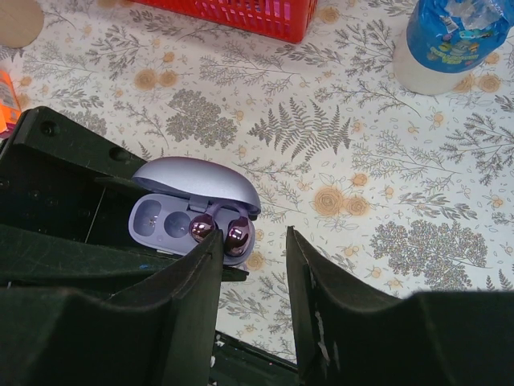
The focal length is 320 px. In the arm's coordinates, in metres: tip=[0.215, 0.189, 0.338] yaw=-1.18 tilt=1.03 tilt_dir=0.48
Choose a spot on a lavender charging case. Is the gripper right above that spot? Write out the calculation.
Lavender charging case: pixel (186, 185)
Spot straight below the gripper: (256, 237)
Offset right in the image ~ -0.028 m
Offset up in the image ~ 0.022 m
Image right, in the arm's axes = (cos(yaw), sin(yaw)) = (cos(-1.18), sin(-1.18)) = (0.381, -0.925)
Image up, in the arm's axes = (-sin(yaw), cos(yaw)) = (0.925, 0.381)
Move = offset right * image right + offset up * image up = -0.028 * (0.381, -0.925) + 0.022 * (0.925, 0.381) = (0.010, 0.034) m
Goal = tip + move = (0.215, 0.189) + (0.010, 0.034) = (0.225, 0.223) m
Distance to move = sqrt(0.010**2 + 0.034**2) = 0.035 m
Lined up (within 0.02 m)? 0.035 >= 0.02, so no
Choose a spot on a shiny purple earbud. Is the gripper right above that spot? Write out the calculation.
Shiny purple earbud: pixel (238, 239)
Spot straight below the gripper: (256, 237)
Offset right in the image ~ -0.008 m
Offset up in the image ~ -0.001 m
Image right, in the arm's axes = (cos(yaw), sin(yaw)) = (cos(-1.18), sin(-1.18)) = (0.381, -0.925)
Image up, in the arm's axes = (-sin(yaw), cos(yaw)) = (0.925, 0.381)
Move = offset right * image right + offset up * image up = -0.008 * (0.381, -0.925) + (-0.001) * (0.925, 0.381) = (-0.004, 0.007) m
Goal = tip + move = (0.215, 0.189) + (-0.004, 0.007) = (0.211, 0.196) m
Distance to move = sqrt((-0.004)**2 + 0.007**2) = 0.008 m
Lined up (within 0.02 m)? 0.008 < 0.02, so yes
